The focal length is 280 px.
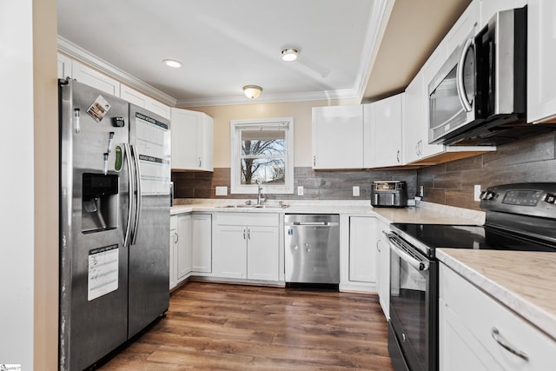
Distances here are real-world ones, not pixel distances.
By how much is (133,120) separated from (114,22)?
32.3 inches

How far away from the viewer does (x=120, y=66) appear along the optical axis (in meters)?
2.93

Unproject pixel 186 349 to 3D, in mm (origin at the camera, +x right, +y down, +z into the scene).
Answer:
(-648, 1161, 1974)

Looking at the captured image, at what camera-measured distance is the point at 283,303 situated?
108 inches

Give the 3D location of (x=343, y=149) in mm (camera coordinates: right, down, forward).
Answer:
(790, -429, 3361)

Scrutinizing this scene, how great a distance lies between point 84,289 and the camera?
163 cm

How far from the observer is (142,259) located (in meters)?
2.13

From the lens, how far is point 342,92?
11.8ft

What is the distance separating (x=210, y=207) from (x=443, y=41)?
2834 millimetres

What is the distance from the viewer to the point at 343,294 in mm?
2973

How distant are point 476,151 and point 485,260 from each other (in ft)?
3.88

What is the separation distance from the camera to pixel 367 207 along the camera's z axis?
11.2 ft

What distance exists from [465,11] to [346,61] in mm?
1367

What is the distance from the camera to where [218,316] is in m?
2.47

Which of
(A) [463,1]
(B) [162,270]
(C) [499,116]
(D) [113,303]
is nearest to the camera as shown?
(C) [499,116]

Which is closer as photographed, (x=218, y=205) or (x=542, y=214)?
(x=542, y=214)

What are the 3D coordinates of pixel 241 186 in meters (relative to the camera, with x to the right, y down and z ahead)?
(-0.51, 0.01, 3.91)

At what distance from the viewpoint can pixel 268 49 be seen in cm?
254

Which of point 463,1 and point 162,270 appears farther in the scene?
point 162,270

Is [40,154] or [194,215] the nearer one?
[40,154]

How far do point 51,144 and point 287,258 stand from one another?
2.43 meters

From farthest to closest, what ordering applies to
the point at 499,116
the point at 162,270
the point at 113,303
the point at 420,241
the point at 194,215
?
1. the point at 194,215
2. the point at 162,270
3. the point at 113,303
4. the point at 420,241
5. the point at 499,116

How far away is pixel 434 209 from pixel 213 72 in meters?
2.71
